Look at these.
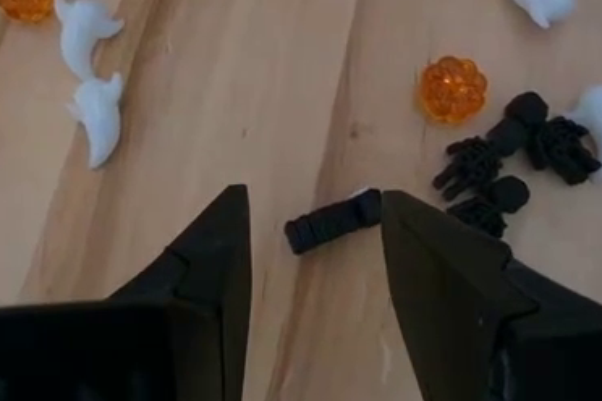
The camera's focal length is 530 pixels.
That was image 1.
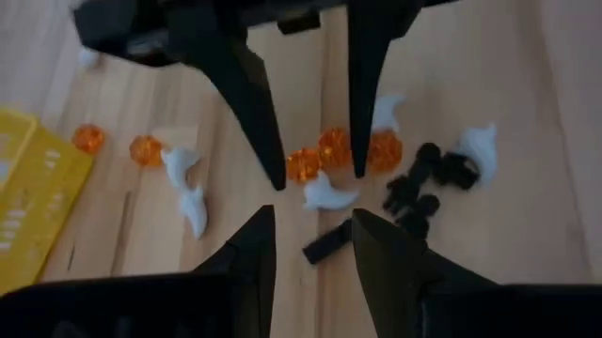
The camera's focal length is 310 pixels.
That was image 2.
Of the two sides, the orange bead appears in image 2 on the left.
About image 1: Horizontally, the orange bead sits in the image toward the right.
